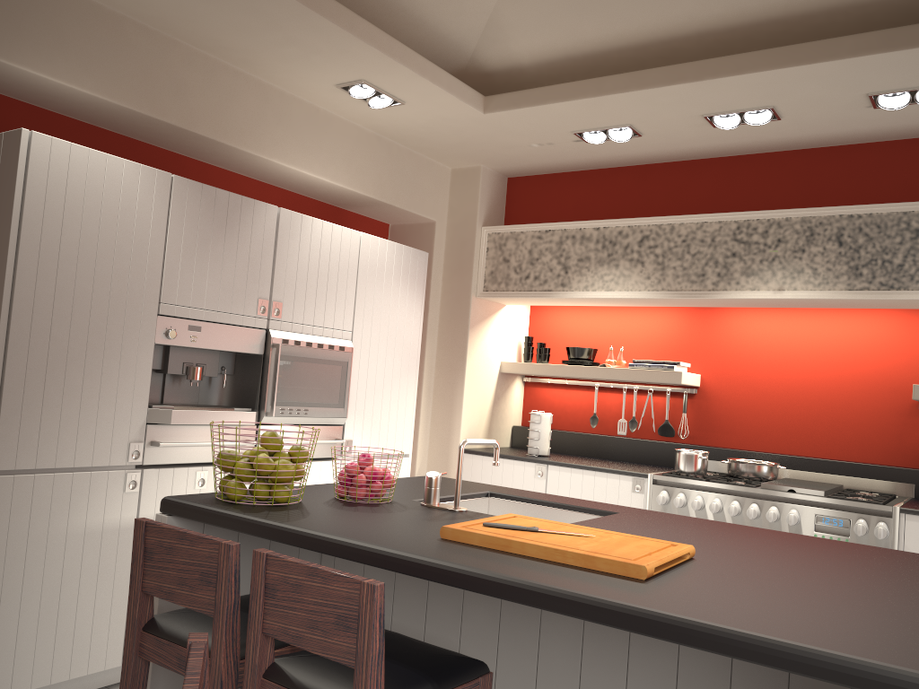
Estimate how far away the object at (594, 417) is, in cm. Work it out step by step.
Edges: (622, 385), (621, 435)
Physical span ≈ 36.0 cm
Apparent span = √((622 − 621)² + (435 − 385)²) = 50 px
Focal length ≈ 800 px
Distance from the camera = focal length × physical span / apparent span = 800 × 36.0 / 50 = 576.0 cm
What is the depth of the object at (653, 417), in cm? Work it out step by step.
Edges: (651, 387), (654, 432)
Physical span ≈ 31.5 cm
Apparent span = √((654 − 651)² + (432 − 387)²) = 45 px
Distance from the camera = focal length × physical span / apparent span = 800 × 31.5 / 45 = 560.0 cm
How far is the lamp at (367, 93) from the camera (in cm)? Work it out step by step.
Edges: (339, 84), (402, 103)
Physical span ≈ 36.5 cm
Apparent span = √((402 − 339)² + (103 − 84)²) = 66 px
Distance from the camera = focal length × physical span / apparent span = 800 × 36.5 / 66 = 442.4 cm
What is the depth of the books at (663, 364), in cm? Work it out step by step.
Edges: (629, 363), (690, 365)
Physical span ≈ 41.5 cm
Apparent span = √((690 − 629)² + (365 − 363)²) = 61 px
Distance from the camera = focal length × physical span / apparent span = 800 × 41.5 / 61 = 544.3 cm
